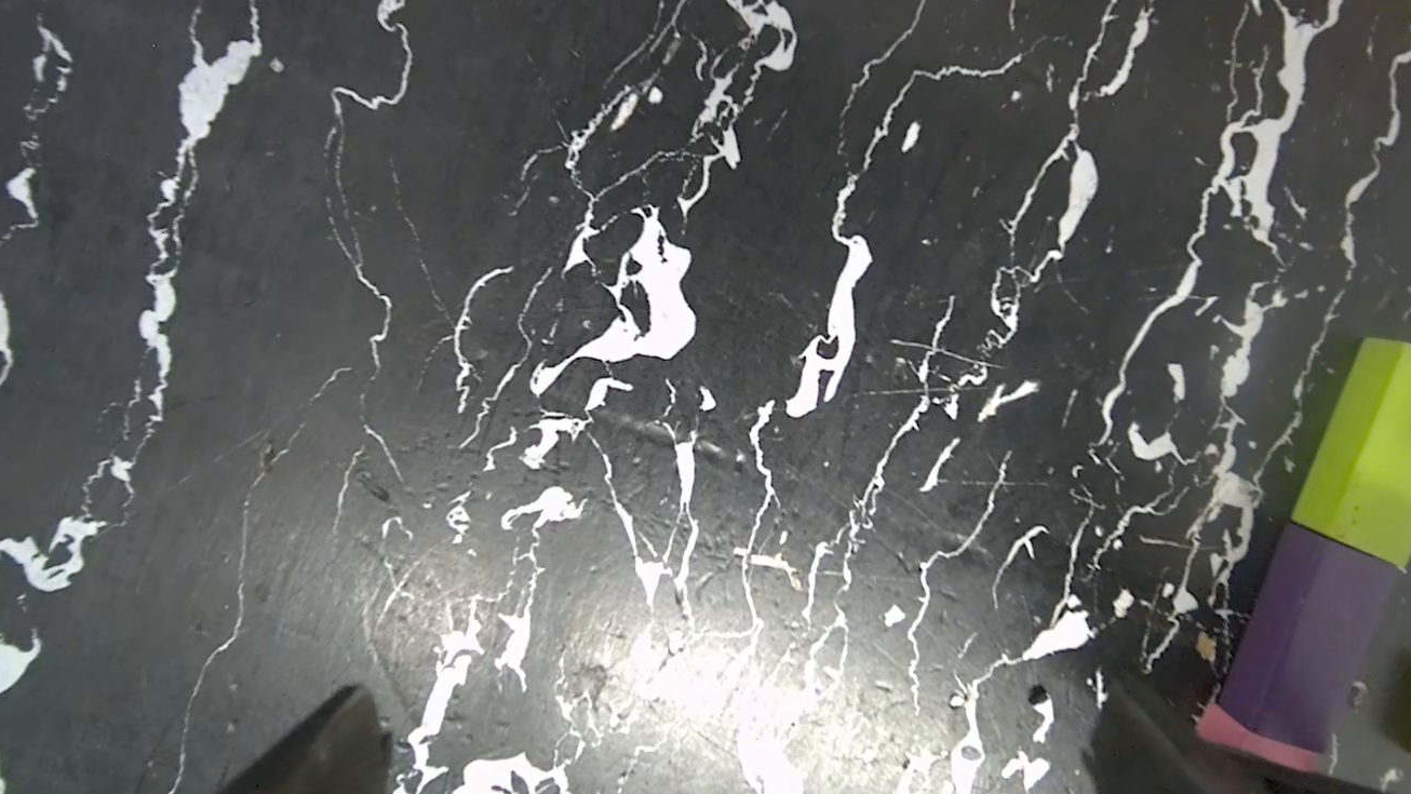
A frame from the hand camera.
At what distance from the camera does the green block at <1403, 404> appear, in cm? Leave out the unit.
22.0

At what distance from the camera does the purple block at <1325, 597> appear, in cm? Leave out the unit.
22.2

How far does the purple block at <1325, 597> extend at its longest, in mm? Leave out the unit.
60

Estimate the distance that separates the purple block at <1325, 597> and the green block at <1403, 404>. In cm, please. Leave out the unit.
6.0

